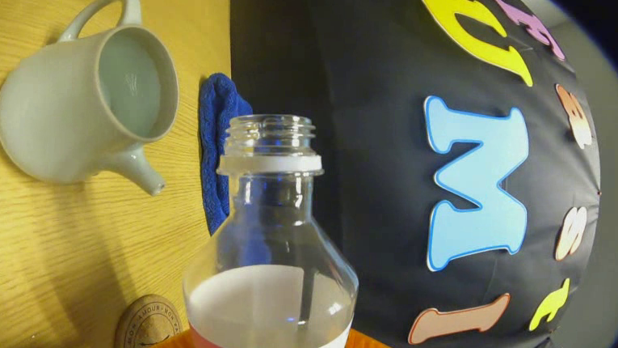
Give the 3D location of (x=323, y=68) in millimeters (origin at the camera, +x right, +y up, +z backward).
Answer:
(31, 205, -405)

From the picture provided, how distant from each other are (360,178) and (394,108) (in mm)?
147

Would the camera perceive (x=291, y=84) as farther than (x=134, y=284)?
Yes

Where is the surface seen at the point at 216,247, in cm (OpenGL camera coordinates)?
(-3.0, -2.6, -7.5)

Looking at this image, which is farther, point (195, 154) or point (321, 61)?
point (321, 61)

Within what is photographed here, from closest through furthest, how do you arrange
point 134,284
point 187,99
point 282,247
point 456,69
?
1. point 282,247
2. point 134,284
3. point 187,99
4. point 456,69

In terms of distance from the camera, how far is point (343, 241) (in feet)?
1.36

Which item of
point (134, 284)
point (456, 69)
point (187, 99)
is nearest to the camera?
point (134, 284)

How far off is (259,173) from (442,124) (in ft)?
1.39

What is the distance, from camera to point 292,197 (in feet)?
0.26

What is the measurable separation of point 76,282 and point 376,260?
0.43 meters

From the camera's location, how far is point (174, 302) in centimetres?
21.4

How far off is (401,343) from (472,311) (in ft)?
0.64

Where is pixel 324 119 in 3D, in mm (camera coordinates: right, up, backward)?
(27, 101, -408)

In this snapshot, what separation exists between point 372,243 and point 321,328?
0.37m

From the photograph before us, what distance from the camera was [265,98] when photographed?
0.41m

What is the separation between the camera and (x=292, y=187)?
77mm

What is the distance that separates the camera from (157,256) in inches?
8.28

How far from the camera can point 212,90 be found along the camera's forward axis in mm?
360

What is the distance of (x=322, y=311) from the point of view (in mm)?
66

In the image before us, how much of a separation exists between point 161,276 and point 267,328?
0.21 m

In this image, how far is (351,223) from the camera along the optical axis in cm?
41.3

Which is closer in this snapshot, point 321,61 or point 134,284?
point 134,284
